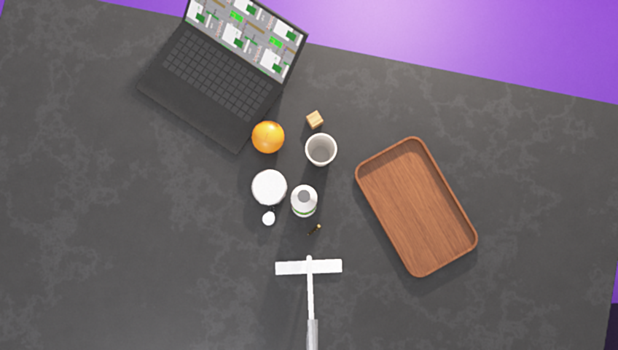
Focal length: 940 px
The range from the camera to the laptop at (224, 68) is 2.36 meters.
The depth at the cup at (321, 149) is 2.34 meters.
The segment joining the laptop at (224, 68) and the point at (28, 184) has a length of 0.56 meters.
The camera sees the point at (401, 157) at a depth of 2.34 meters.
The tray at (415, 206) lies at roughly 2.32 meters from the camera.
Seen from the camera, of the point at (317, 162) and the point at (178, 4) the further one is the point at (178, 4).
Along the camera's viewing axis, the bulb at (269, 216) is 2.29 meters out.
